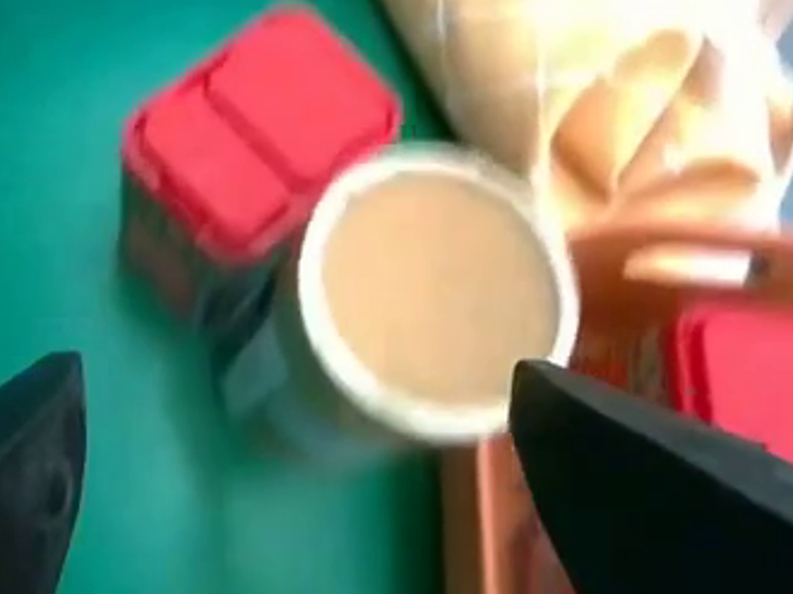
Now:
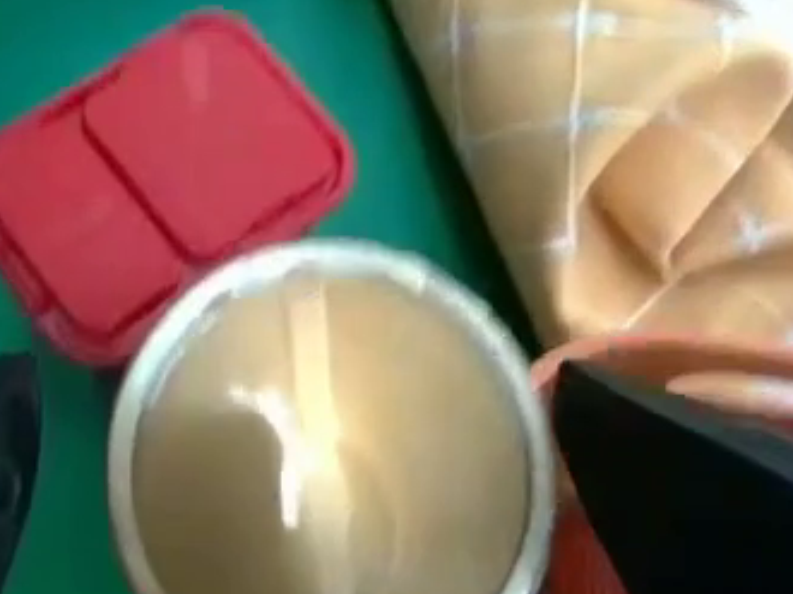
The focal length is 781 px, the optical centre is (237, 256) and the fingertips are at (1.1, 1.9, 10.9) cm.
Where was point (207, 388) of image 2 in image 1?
[344, 253]
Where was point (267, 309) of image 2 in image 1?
[380, 203]
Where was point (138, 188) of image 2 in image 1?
[254, 136]
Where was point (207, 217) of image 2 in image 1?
[307, 152]
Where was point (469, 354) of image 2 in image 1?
[516, 226]
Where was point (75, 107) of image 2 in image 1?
[201, 80]
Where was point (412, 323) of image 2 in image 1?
[475, 208]
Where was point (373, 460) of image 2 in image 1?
[455, 307]
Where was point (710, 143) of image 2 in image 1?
[639, 95]
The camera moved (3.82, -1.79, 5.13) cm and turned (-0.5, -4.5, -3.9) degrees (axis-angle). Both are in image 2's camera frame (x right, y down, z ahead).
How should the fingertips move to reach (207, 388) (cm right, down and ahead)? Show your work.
Same point in image 1: (344, 253)
Lens distortion: small
With the camera's turn undone = (344, 253) rotated by (0.5, 4.5, 3.9) degrees = (407, 256)
Parallax in x = 407 - 207 = 200 px
Pixels from centre = 407 - 237 = 170 px
Depth = (focal length × move right - pixels from centre × move ahead) / parallax = (781 × 3.82 - 170 × 5.13) / 200 = (2983.42 - 872.1) / 200 = 2111.32 / 200 = 10.6 cm
Right of the camera = (x - centre x) × depth / focal length = (207 - 237) × 10.6 / 781 = -0.4 cm
Down from the camera = (y - centre y) × depth / focal length = (388 - 256) × 10.6 / 781 = 1.8 cm
From the fingertips = (right, down, depth) - fingertips = (-0.4, 1.8, 10.6) - (1.1, 1.9, 10.9) = (-1.5, -0.1, -0.3) cm
Would the fingertips close on that exact spot? yes
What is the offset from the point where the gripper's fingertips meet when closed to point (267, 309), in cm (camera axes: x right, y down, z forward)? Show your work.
Same point in image 1: (380, 203)
Lens distortion: small
With the camera's turn undone = (380, 203) rotated by (0.5, 4.5, 3.9) degrees = (448, 207)
Parallax in x = 448 - 267 = 181 px
Pixels from centre = 448 - 237 = 211 px
Depth = (focal length × move right - pixels from centre × move ahead) / parallax = (781 × 3.82 - 211 × 5.13) / 181 = (2983.42 - 1082.43) / 181 = 1900.99 / 181 = 10.5 cm
Right of the camera = (x - centre x) × depth / focal length = (267 - 237) × 10.5 / 781 = 0.4 cm
Down from the camera = (y - centre y) × depth / focal length = (309 - 256) × 10.5 / 781 = 0.7 cm
From the fingertips = (right, down, depth) - fingertips = (0.4, 0.7, 10.5) - (1.1, 1.9, 10.9) = (-0.7, -1.2, -0.4) cm
Would the fingertips close on that exact spot? maybe
